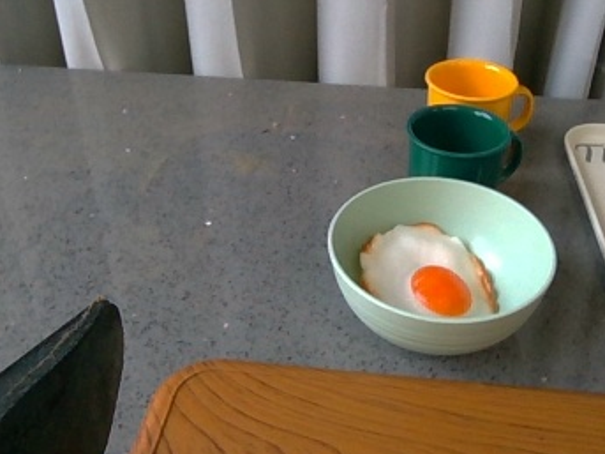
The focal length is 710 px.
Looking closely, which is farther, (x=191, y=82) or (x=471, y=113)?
(x=191, y=82)

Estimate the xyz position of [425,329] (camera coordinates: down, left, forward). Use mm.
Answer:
(51, -62, 356)

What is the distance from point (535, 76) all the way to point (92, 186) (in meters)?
0.438

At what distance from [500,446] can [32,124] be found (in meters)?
0.489

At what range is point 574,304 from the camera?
0.436 metres

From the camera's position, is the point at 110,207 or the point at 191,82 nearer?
the point at 110,207

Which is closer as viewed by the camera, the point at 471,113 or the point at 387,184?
the point at 387,184

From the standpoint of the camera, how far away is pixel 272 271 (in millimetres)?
469

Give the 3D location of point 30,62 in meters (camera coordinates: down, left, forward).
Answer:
(-0.176, 0.290, 0.754)

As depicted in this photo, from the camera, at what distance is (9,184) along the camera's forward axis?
1.830 feet

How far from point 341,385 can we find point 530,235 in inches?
5.73

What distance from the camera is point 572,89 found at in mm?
668

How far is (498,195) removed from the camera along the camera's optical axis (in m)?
0.441

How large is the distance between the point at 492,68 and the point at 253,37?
23.8 centimetres

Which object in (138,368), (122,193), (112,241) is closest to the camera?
(138,368)

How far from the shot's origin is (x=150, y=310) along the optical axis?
44.2cm

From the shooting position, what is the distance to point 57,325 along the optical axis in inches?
17.05

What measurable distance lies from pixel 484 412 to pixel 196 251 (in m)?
0.221

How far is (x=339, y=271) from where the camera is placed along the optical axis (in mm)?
381

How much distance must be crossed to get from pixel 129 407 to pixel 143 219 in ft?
0.559

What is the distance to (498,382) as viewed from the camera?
1.274 feet

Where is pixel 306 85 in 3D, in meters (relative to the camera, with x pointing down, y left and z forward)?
(-0.141, -0.004, 0.694)

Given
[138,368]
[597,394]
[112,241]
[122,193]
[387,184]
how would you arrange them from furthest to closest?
[122,193] → [112,241] → [387,184] → [138,368] → [597,394]
